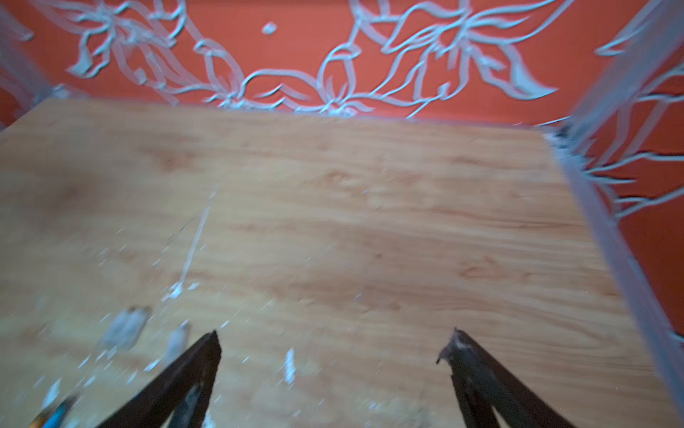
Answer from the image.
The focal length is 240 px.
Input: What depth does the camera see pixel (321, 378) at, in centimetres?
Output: 25.2 cm
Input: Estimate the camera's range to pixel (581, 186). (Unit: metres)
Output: 0.411 m
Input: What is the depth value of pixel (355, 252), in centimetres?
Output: 32.7 cm
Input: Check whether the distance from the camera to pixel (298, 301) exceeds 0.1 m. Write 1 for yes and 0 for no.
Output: 1
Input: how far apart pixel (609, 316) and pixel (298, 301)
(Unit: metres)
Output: 0.357 m
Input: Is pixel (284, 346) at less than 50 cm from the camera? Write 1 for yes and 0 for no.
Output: 1
